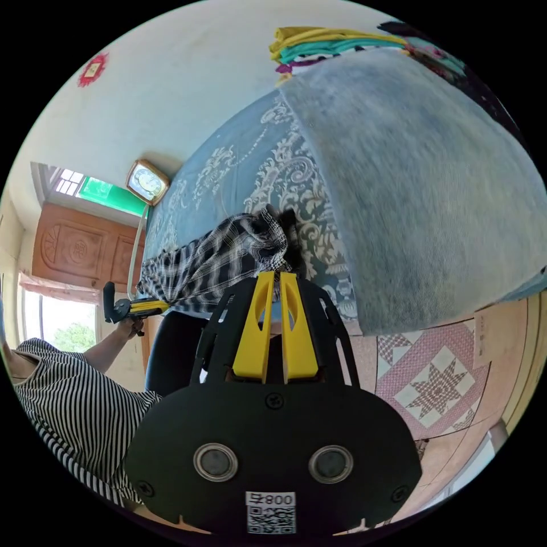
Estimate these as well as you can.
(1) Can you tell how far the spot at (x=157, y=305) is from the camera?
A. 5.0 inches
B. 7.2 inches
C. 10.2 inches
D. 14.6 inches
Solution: D. 14.6 inches
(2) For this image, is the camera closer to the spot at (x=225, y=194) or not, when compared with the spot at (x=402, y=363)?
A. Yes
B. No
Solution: A. Yes
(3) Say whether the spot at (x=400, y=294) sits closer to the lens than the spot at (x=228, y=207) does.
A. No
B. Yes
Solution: B. Yes
